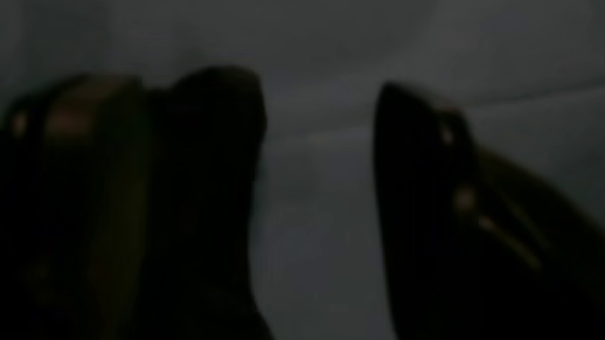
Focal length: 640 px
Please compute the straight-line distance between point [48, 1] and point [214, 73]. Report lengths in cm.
about 9.5 centimetres

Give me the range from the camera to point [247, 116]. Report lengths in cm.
about 30.5 centimetres

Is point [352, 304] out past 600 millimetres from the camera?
no

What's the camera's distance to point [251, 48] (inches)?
about 12.9 inches

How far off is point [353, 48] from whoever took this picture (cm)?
about 33.7 centimetres

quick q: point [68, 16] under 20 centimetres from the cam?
no

